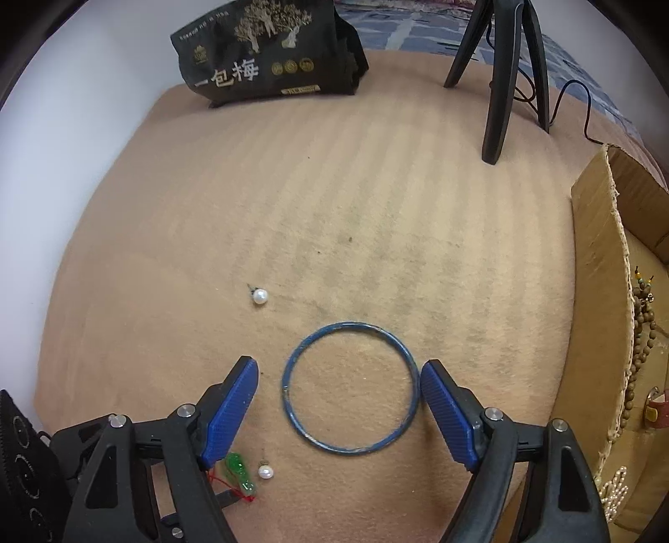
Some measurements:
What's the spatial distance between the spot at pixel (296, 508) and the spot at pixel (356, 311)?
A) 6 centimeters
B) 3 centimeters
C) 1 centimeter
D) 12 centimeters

D) 12 centimeters

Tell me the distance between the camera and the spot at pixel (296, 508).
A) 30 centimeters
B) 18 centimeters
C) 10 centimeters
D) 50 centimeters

C) 10 centimeters

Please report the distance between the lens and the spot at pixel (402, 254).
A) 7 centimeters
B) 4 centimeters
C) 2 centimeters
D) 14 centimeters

D) 14 centimeters

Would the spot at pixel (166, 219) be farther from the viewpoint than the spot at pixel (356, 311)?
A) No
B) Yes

B) Yes

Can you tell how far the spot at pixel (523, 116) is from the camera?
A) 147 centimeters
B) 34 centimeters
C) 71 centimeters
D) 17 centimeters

D) 17 centimeters

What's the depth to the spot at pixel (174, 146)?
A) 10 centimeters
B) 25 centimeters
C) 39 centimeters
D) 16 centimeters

B) 25 centimeters

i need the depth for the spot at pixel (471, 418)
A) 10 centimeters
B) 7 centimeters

B) 7 centimeters

